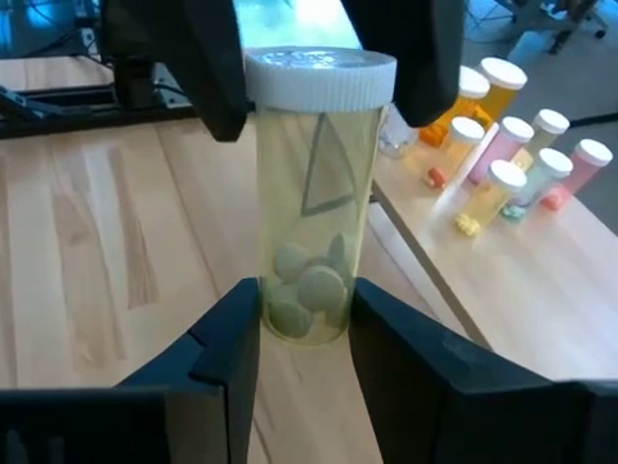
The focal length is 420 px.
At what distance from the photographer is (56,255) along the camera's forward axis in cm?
40.7

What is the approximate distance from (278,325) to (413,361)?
3.7 cm

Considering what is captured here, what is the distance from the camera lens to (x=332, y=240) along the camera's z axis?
0.086 meters

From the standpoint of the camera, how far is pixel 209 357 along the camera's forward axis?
65mm

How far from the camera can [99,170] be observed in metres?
0.493

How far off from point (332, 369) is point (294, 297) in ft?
1.092

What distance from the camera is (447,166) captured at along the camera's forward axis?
0.371 m

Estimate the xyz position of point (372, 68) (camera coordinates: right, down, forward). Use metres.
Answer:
(0.010, -0.026, 0.068)

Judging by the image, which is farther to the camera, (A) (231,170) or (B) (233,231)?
(A) (231,170)

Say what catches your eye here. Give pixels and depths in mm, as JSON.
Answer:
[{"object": "pale yellow bottle", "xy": [314, 193], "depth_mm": 79}]

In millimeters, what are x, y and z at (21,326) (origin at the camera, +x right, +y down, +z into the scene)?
(-259, 85, 355)

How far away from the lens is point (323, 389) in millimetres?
388

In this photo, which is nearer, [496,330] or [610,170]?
[496,330]

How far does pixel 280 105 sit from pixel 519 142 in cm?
34.0

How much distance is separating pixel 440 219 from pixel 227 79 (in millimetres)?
314

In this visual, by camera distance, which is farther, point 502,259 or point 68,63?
point 68,63

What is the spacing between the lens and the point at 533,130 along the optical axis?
38.7 centimetres

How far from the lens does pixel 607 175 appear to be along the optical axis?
2340 mm
